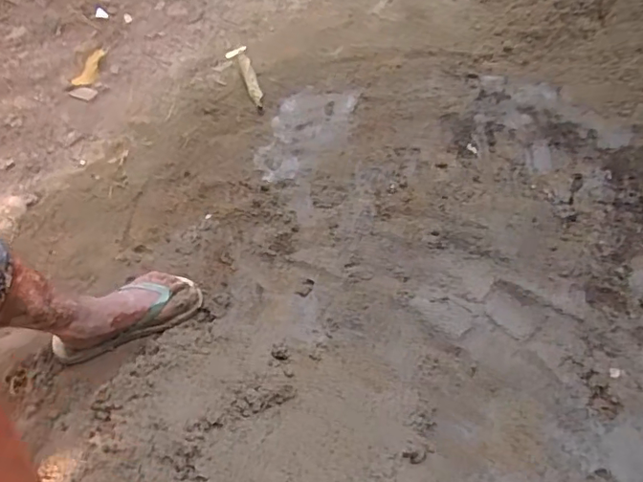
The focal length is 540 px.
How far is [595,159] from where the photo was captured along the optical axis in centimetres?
117.3

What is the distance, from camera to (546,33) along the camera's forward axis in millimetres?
1367

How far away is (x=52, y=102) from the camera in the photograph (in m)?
1.365

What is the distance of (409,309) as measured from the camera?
1.018 meters

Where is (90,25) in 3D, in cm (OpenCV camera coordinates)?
(-65.1, -60.8, 152.2)

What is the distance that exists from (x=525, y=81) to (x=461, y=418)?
86.9 centimetres

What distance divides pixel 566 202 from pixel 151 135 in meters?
0.929

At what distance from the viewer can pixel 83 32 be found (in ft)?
4.870

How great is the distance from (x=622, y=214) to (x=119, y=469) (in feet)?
3.323

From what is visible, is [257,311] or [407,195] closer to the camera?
[257,311]

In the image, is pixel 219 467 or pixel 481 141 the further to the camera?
pixel 481 141

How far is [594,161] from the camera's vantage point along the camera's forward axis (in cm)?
117.2

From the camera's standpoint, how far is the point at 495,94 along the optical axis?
1313mm

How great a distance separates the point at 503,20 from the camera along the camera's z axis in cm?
142.5

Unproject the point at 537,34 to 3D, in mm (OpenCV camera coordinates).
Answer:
(549, -524, 1373)

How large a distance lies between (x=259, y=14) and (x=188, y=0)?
23.5 cm

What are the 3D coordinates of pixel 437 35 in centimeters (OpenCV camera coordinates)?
(31.3, -55.3, 145.3)

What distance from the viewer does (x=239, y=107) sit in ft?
4.282

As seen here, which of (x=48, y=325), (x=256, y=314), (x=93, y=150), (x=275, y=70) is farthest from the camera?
(x=275, y=70)

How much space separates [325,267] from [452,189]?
1.091 feet

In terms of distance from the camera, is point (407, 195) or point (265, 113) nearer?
point (407, 195)

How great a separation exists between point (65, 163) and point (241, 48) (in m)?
0.519

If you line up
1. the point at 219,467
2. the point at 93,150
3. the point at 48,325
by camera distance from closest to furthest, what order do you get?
the point at 219,467 → the point at 48,325 → the point at 93,150
